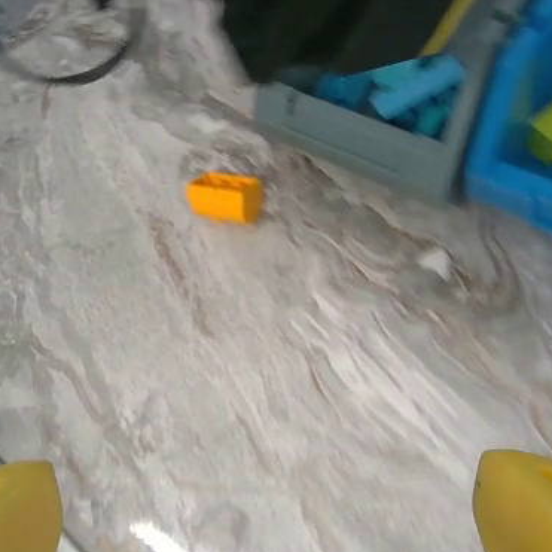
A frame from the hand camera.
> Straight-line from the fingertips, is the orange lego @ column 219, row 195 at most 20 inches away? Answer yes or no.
yes
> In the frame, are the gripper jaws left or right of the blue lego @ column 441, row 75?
left
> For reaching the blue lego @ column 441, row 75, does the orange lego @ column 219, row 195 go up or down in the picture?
up
